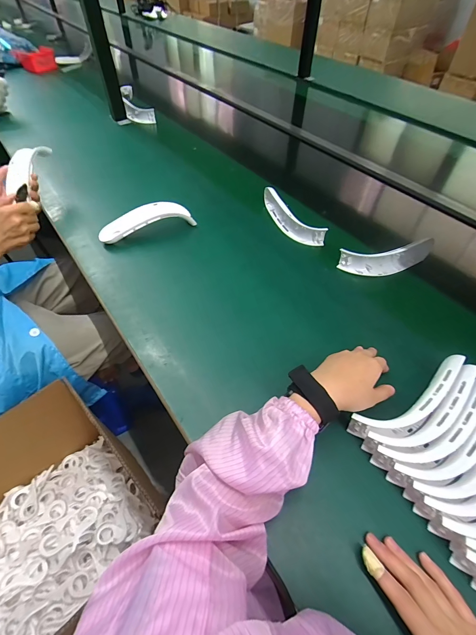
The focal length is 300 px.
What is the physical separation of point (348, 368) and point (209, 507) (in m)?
0.216

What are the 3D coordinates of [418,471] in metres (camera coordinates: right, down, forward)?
(0.201, 0.172, 0.338)

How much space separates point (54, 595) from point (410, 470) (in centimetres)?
77.8

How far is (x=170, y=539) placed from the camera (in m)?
0.278

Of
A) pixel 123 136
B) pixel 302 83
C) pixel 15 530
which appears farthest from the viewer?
pixel 302 83

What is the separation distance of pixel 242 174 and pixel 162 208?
33.1 cm

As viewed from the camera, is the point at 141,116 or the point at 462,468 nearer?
the point at 462,468

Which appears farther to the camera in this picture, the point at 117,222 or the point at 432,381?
the point at 117,222

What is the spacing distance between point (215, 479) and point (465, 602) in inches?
10.53

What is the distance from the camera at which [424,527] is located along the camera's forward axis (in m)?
0.342

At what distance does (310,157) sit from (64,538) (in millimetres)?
1819

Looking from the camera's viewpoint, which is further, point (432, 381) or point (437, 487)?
point (432, 381)

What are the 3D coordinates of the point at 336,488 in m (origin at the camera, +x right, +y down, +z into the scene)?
(0.118, 0.204, 0.364)

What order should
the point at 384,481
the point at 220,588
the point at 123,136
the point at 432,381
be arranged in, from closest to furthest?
1. the point at 220,588
2. the point at 384,481
3. the point at 432,381
4. the point at 123,136

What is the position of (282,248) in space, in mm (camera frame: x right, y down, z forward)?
(94, -146, 646)

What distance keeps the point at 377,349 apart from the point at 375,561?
0.274 m

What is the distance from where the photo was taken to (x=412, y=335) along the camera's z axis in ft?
1.687

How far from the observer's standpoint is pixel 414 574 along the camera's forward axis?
302mm

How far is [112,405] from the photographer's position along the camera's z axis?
3.520ft

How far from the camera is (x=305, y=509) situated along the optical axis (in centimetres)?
35.2

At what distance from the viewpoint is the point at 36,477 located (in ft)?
2.598

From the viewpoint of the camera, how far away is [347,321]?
1.700 feet

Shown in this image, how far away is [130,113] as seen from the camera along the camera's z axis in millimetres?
1084
